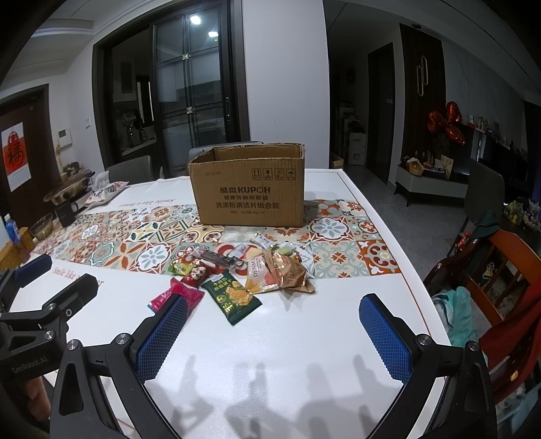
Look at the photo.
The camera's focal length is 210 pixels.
Input: how far the point at (120, 283) from the open cardboard box located at (249, 189)
Output: 31.7 cm
Input: Compared with the open cardboard box located at (249, 189), is the point at (344, 70) closer to the camera?
Output: no
Input: Please report the distance between the lens and the point at (120, 283).
Output: 31.1 cm
Input: For this image, is the camera closer to the point at (409, 224) or not, when compared with the point at (266, 232)?
Output: no
